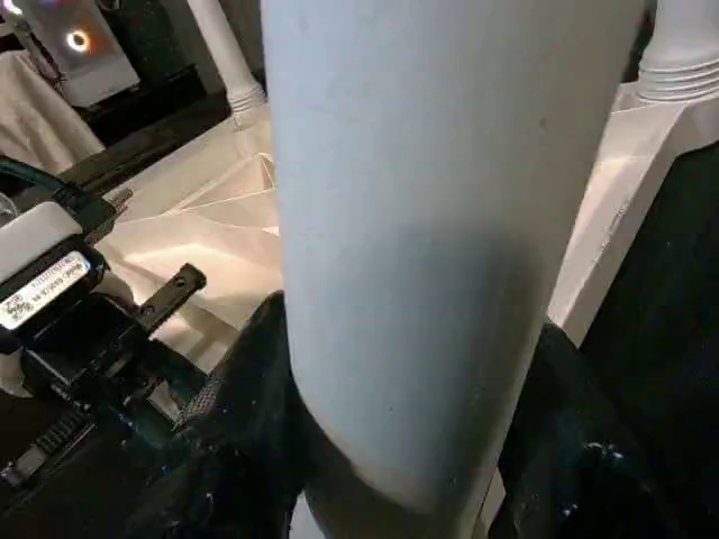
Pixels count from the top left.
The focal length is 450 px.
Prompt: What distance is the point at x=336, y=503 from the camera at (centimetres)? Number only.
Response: 7.5

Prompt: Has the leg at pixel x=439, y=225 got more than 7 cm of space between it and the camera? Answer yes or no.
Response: No

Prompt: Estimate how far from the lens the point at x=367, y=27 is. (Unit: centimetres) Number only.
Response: 4.0

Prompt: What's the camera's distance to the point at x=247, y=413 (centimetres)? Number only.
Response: 6.1

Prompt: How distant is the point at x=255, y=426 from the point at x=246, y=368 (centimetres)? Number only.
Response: 1.0

